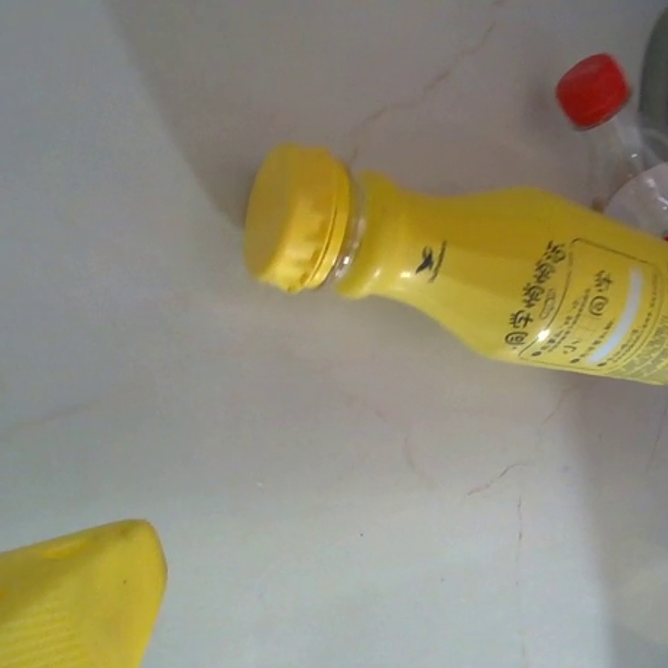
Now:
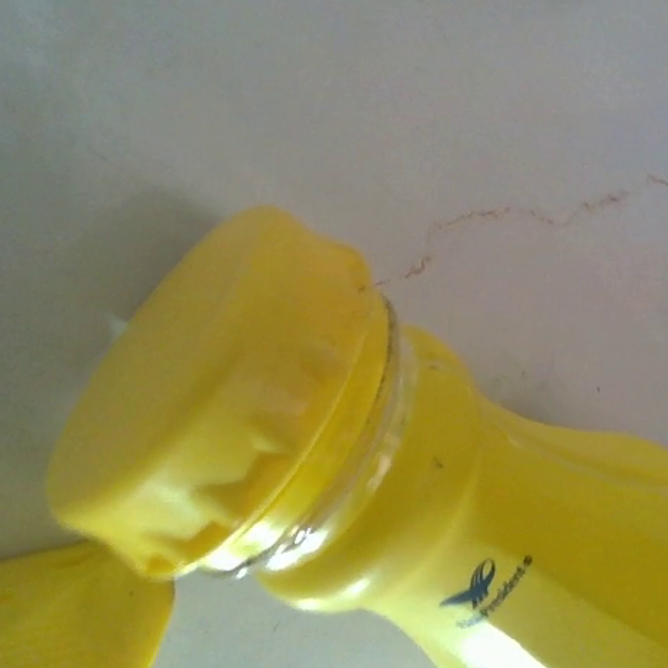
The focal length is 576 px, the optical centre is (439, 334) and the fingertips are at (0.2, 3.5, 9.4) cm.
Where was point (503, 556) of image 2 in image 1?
[433, 243]
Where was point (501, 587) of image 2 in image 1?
[437, 257]
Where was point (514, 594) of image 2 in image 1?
[445, 259]
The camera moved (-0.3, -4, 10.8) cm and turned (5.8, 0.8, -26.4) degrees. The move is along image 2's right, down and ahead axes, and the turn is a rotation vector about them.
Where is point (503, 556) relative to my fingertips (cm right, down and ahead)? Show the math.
Same point in image 1: (433, 243)
Lens distortion: small
Without the rotation = (433, 243) rotated by (-5.8, -0.8, 26.4) degrees = (453, 305)
Parallax in y = 305 - 556 = -251 px
Pixels from centre = 305 - 334 = -29 px
Depth = (focal length * move down - pixels from centre * move ahead) / parallax = (576 * (-4) - (-29) * 10.8) / (-251) = (-2304 - (-313.2)) / (-251) = -1990.8 / (-251) = 7.9 cm
Right of the camera = (x - centre x) * depth / focal length = (503 - 439) * 7.9 / 576 = 0.9 cm
Down from the camera = (y - centre y) * depth / focal length = (556 - 334) * 7.9 / 576 = 3.0 cm
Offset = (right, down, depth) - fingertips = (0.9, 3.0, 7.9) - (0.2, 3.5, 9.4) = (0.7, -0.5, -1.5) cm
Would the fingertips close on that exact spot? yes
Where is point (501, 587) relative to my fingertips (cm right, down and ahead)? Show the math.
Same point in image 1: (437, 257)
Lens distortion: small
Without the rotation = (437, 257) rotated by (-5.8, -0.8, 26.4) degrees = (450, 319)
Parallax in y = 319 - 587 = -268 px
Pixels from centre = 319 - 334 = -15 px
Depth = (focal length * move down - pixels from centre * move ahead) / parallax = (576 * (-4) - (-15) * 10.8) / (-268) = (-2304 - (-162)) / (-268) = -2142 / (-268) = 8.0 cm
Right of the camera = (x - centre x) * depth / focal length = (501 - 439) * 8.0 / 576 = 0.9 cm
Down from the camera = (y - centre y) * depth / focal length = (587 - 334) * 8.0 / 576 = 3.5 cm
Offset = (right, down, depth) - fingertips = (0.9, 3.5, 8.0) - (0.2, 3.5, 9.4) = (0.7, 0.0, -1.4) cm
Would the fingertips close on that exact spot? yes
